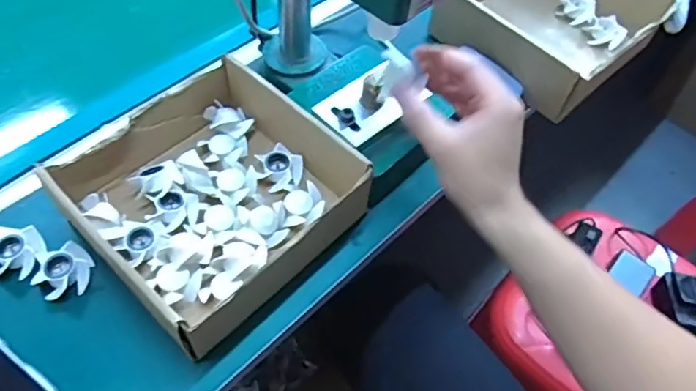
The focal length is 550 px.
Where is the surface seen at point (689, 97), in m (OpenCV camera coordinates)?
(0.880, -0.256, 1.449)

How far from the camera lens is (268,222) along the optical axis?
0.460m

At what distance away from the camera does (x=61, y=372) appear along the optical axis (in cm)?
41.3

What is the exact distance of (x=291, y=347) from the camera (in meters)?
0.977

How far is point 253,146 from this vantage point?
1.796ft

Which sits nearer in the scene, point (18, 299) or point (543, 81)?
point (18, 299)

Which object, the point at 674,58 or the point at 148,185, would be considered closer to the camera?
the point at 148,185

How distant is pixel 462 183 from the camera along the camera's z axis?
0.423 m

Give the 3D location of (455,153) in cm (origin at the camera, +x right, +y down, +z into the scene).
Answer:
(7.9, -3.2, 41.1)

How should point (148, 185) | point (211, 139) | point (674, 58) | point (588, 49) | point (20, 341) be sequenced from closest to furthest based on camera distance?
point (20, 341), point (148, 185), point (211, 139), point (588, 49), point (674, 58)

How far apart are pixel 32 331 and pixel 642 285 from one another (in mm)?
688

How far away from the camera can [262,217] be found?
462 millimetres

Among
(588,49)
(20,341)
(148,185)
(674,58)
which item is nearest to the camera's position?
(20,341)

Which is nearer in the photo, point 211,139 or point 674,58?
point 211,139

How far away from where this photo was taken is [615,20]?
0.642 meters

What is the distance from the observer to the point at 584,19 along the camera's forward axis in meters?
0.659

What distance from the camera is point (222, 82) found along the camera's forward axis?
524 mm

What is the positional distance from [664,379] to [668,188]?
3.789ft

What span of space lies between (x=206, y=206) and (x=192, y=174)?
0.030 metres

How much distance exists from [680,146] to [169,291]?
1479 mm

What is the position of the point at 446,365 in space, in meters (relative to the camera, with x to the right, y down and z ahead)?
(0.104, 0.179, 0.594)

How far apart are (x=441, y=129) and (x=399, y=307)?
0.904 ft

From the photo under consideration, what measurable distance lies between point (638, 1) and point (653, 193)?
2.994ft
